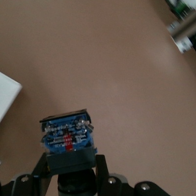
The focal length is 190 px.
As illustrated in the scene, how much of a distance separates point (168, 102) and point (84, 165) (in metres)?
0.436

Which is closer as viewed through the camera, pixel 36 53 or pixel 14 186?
pixel 14 186

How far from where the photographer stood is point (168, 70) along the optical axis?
52.3cm

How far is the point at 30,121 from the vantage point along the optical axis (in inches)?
19.17

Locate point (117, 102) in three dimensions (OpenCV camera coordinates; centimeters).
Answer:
(5.1, 1.0, 50.8)

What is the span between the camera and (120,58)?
20.26 inches

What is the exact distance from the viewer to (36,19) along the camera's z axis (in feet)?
1.647

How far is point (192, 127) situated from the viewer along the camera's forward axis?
51.9 centimetres

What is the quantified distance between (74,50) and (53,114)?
7.04 inches

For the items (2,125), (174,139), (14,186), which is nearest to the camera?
(14,186)

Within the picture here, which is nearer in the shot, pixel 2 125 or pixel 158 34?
pixel 2 125

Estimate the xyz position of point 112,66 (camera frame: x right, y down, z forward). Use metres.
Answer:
(0.037, -0.086, 0.512)

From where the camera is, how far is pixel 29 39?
498mm

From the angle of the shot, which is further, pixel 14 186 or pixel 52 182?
pixel 52 182

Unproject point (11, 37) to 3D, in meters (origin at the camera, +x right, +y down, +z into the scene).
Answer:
(-0.232, -0.164, 0.494)

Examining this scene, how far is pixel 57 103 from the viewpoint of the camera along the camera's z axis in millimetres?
495

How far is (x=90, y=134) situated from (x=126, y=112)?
384mm

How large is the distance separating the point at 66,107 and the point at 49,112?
45 mm

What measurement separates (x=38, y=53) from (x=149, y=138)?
1.216 ft

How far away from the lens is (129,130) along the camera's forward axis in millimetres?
506

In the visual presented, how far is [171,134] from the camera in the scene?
51.4cm

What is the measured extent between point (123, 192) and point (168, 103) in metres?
0.442

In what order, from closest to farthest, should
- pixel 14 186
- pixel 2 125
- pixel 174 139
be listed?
pixel 14 186
pixel 2 125
pixel 174 139
